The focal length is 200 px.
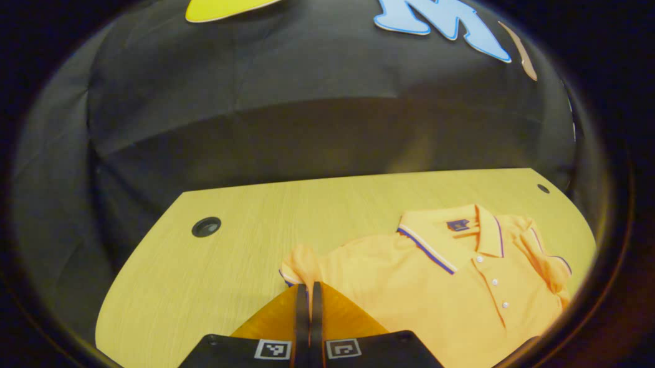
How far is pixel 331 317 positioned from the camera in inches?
3.32

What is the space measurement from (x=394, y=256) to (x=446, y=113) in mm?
355

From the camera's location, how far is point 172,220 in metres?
0.300

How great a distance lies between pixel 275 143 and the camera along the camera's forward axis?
38.9 centimetres

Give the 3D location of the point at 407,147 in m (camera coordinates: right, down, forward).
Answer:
(0.171, -0.090, 0.396)

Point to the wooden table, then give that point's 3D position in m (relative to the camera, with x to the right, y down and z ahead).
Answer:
(189, 281), at (-0.172, 0.137, 0.178)

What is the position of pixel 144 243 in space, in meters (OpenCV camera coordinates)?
(-0.333, 0.117, 0.232)

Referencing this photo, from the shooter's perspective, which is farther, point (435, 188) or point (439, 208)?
point (435, 188)

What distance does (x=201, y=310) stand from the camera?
0.142 metres

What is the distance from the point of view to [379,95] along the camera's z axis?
343 mm

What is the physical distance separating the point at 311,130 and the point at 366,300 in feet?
1.103

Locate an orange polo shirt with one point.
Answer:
(469, 292)

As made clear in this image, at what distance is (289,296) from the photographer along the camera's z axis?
4.22 inches

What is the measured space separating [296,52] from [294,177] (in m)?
0.301

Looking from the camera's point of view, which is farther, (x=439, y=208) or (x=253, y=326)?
(x=439, y=208)

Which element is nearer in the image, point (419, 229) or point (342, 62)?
point (419, 229)

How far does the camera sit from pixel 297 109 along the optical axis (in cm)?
35.6

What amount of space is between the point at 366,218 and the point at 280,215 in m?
0.133

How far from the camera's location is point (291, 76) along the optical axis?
1.062ft
